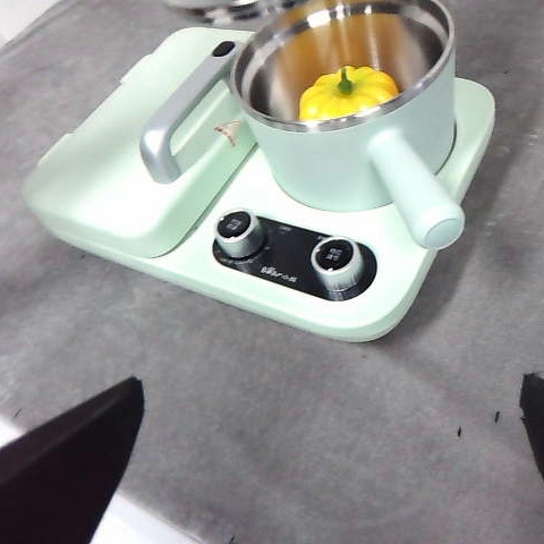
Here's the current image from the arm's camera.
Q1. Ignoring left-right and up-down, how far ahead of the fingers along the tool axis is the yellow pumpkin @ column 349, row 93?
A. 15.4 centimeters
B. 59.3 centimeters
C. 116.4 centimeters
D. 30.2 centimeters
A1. D. 30.2 centimeters

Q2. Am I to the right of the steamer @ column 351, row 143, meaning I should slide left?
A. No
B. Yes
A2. A. No

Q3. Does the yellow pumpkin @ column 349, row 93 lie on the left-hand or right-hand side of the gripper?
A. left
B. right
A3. B. right

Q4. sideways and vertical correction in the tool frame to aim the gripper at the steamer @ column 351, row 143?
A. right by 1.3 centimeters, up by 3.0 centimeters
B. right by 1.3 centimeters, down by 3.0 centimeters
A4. A. right by 1.3 centimeters, up by 3.0 centimeters

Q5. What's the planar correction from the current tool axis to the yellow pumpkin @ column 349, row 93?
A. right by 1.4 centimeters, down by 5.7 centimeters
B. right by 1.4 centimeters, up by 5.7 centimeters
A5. B. right by 1.4 centimeters, up by 5.7 centimeters

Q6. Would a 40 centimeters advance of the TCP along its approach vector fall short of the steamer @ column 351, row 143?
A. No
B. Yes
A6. A. No

